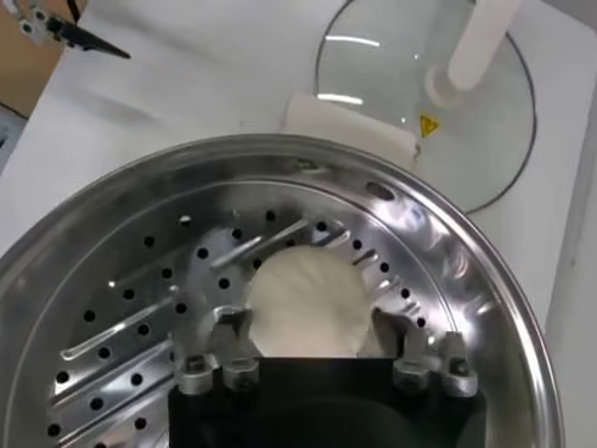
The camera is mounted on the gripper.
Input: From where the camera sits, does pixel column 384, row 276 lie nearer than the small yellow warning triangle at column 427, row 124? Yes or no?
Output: Yes
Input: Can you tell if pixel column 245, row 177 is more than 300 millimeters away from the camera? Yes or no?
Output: No
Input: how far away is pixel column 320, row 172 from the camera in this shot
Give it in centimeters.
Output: About 22.2 centimeters
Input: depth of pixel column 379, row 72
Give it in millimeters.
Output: About 461 millimeters
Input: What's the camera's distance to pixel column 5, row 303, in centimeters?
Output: About 17.6 centimeters
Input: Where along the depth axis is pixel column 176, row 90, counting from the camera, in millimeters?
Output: About 410 millimeters
